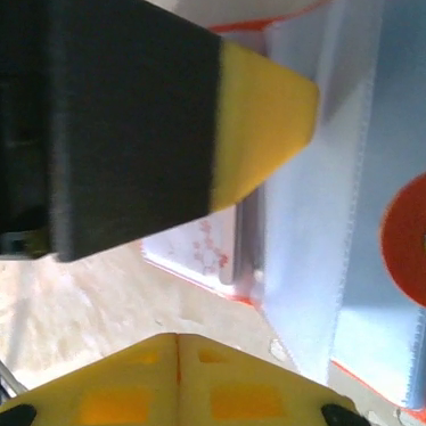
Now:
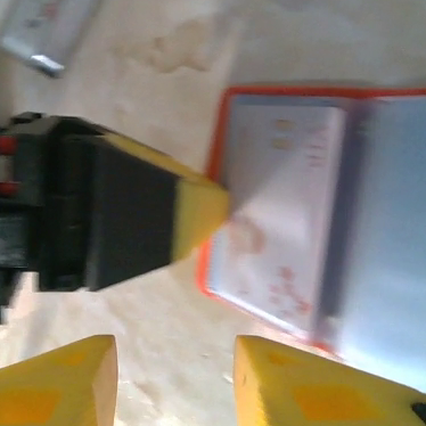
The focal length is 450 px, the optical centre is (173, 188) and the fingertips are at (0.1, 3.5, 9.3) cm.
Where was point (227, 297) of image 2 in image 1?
[157, 261]
